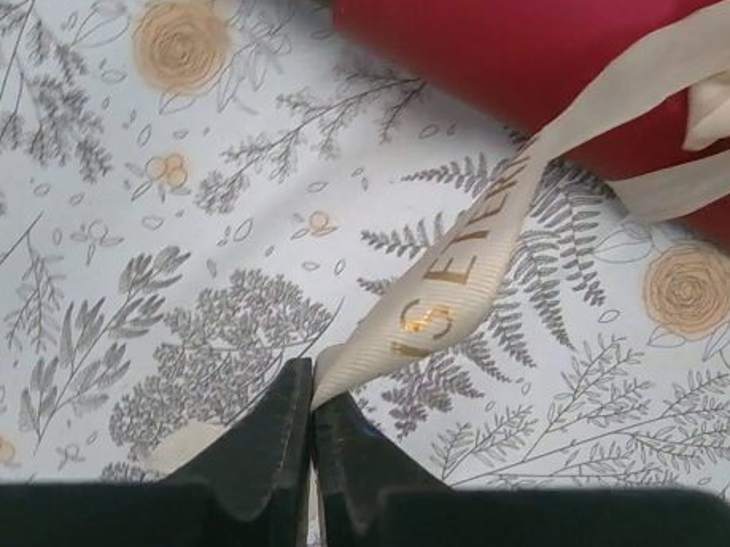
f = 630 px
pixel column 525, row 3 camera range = 7.9 in
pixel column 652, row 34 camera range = 7.7 in
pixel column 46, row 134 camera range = 10.1 in
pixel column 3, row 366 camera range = 10.2 in
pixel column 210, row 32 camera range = 10.2 in
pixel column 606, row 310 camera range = 10.6 in
